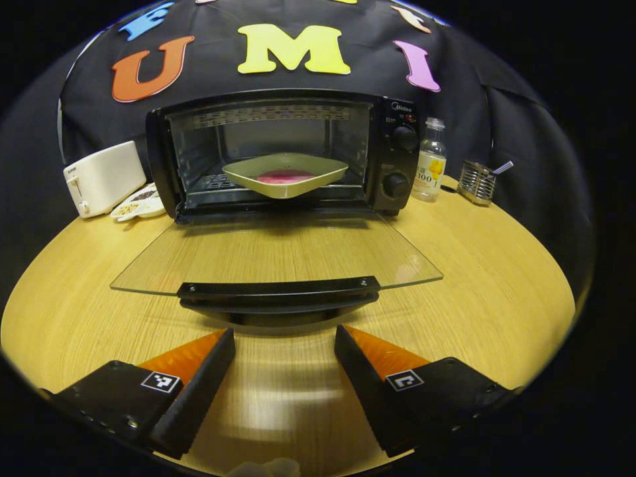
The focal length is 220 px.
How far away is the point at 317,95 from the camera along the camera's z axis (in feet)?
0.614

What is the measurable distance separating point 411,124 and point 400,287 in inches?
8.70

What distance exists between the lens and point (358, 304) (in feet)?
0.449

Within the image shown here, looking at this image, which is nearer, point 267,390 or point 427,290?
point 267,390

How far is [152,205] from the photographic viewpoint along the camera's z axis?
29.7 cm

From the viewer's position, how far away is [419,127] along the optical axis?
0.713ft

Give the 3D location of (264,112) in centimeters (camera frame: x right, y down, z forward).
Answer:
(-7.2, -21.6, 25.8)

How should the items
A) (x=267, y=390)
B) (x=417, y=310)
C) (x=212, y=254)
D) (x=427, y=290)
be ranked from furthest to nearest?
(x=212, y=254), (x=427, y=290), (x=417, y=310), (x=267, y=390)

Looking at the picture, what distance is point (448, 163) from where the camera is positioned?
70.6 cm

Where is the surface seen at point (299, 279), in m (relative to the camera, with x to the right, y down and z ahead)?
(-0.017, 0.045, 0.200)

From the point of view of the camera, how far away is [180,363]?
0.076 meters

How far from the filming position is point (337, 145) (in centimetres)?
36.6

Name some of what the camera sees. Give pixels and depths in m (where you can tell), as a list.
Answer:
- clear bottle (430, 161)
- black electric oven (282, 156): 0.328 m
- small snack dish (138, 205): 0.300 m
- white toaster (103, 177)
- wire holder (478, 185)

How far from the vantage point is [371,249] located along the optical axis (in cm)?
24.8

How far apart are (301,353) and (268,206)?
0.197m

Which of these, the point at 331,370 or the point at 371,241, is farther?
the point at 371,241

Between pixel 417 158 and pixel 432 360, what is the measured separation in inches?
10.33

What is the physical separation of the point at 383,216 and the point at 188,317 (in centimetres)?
29.8
